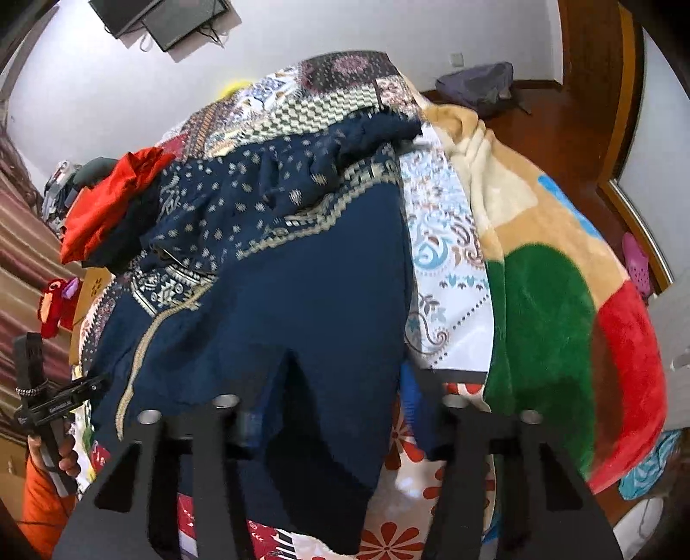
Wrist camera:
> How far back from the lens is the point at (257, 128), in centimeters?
It's roughly 44.5 centimeters from the lens.
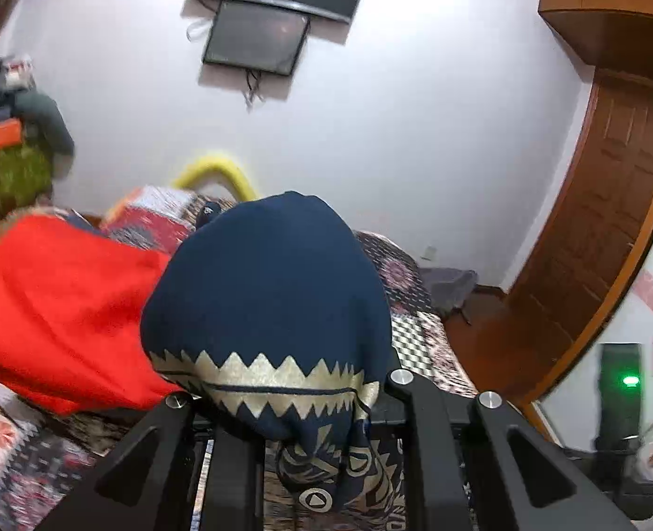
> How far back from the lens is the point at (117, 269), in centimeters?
It's roughly 24.6 centimeters from the lens.
